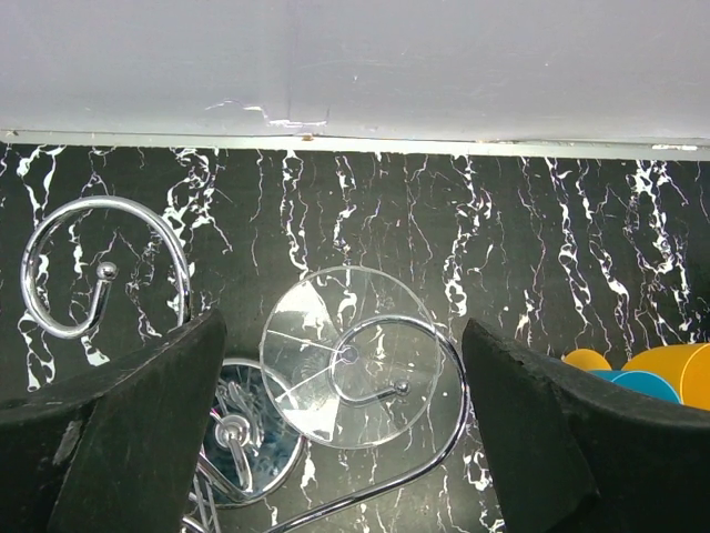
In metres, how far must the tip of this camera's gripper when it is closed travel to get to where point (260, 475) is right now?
0.335

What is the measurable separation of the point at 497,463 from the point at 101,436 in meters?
0.093

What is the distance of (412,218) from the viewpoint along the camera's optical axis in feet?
1.700

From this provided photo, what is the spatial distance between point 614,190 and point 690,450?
2.042 ft

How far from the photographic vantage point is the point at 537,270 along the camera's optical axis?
1.743 feet

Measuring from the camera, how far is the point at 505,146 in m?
0.558

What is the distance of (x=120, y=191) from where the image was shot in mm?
468

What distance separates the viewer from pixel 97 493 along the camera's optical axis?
7.4cm

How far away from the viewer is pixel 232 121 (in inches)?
19.32

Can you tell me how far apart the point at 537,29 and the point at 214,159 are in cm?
35.1

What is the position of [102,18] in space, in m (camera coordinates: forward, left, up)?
(0.345, 0.197, 0.202)

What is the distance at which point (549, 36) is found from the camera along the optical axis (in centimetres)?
39.7

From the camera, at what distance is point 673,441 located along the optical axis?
0.171ft

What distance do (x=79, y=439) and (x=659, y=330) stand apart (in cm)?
64.8

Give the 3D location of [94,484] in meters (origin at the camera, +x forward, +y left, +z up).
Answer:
(0.074, 0.043, -0.037)

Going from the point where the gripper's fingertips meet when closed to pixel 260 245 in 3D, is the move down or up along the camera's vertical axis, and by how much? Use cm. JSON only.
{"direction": "up", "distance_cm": 4.5}

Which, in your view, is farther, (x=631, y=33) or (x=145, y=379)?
(x=631, y=33)

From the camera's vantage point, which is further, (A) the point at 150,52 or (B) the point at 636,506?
(A) the point at 150,52

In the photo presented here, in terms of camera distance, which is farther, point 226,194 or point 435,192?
point 435,192

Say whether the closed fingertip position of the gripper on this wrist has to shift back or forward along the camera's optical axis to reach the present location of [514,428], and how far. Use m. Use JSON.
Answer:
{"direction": "back", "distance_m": 0.048}

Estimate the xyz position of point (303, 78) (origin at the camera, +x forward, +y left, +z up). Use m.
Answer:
(0.433, 0.044, 0.191)

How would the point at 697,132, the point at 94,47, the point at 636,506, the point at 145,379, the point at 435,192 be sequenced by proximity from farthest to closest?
the point at 697,132 > the point at 435,192 > the point at 94,47 > the point at 145,379 > the point at 636,506

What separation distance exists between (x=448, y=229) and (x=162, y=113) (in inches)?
13.73

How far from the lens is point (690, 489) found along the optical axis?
0.054 metres

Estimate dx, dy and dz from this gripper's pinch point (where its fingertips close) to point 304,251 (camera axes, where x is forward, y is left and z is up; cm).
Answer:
(34.0, 4.6, 3.9)

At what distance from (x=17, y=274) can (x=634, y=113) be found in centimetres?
72.7

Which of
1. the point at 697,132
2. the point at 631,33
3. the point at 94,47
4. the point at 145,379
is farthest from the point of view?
the point at 697,132
